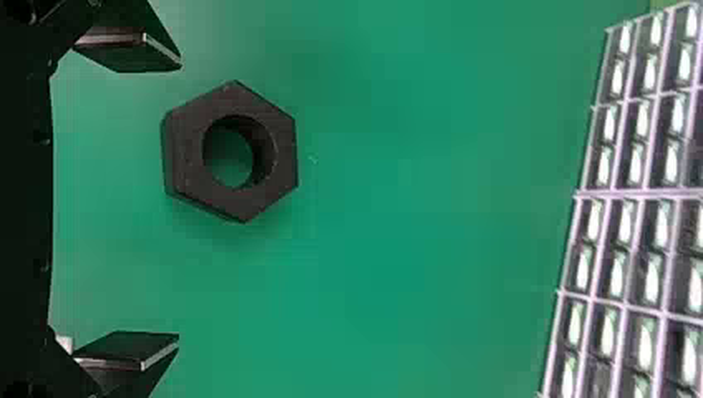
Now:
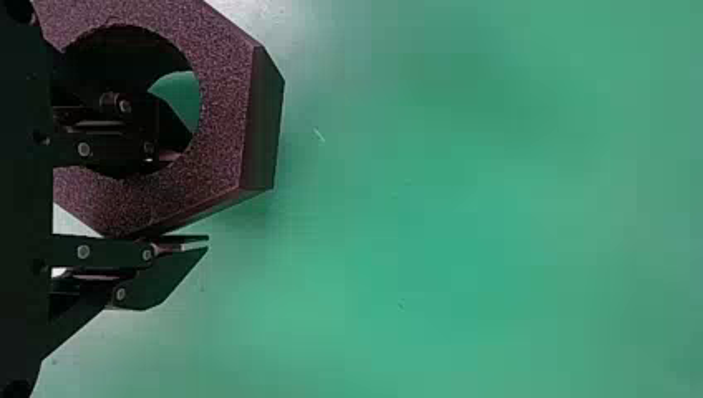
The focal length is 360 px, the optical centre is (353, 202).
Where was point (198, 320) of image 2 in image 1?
[258, 292]
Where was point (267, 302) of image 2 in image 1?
[298, 272]
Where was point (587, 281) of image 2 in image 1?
[477, 226]
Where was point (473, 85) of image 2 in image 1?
[396, 115]
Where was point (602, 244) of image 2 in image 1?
[481, 202]
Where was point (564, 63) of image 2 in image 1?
[444, 94]
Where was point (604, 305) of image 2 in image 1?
[488, 240]
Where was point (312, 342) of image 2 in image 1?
[328, 293]
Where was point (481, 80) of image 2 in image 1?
[400, 111]
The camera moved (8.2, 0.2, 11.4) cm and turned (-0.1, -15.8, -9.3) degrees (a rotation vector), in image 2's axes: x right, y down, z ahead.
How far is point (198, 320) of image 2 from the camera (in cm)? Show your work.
In image 1: (258, 292)
Lens distortion: small
With the camera's turn undone = (258, 292) rotated by (0.1, 15.8, 9.3) degrees = (346, 280)
Parallax in x = 346 - 198 = 148 px
Pixels from centre = 346 - 353 = -7 px
Depth = (focal length * move right - pixels from centre * move ahead) / parallax = (360 * 8.2 - (-7) * 11.4) / 148 = (2952 - (-79.8)) / 148 = 3031.8 / 148 = 20.5 cm
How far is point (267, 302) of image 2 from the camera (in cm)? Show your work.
In image 1: (298, 272)
Lens distortion: small
With the camera's turn undone = (298, 272) rotated by (0.1, 15.8, 9.3) degrees = (387, 269)
Parallax in x = 387 - 267 = 120 px
Pixels from centre = 387 - 353 = 34 px
Depth = (focal length * move right - pixels from centre * move ahead) / parallax = (360 * 8.2 - 34 * 11.4) / 120 = (2952 - 387.6) / 120 = 2564.4 / 120 = 21.4 cm
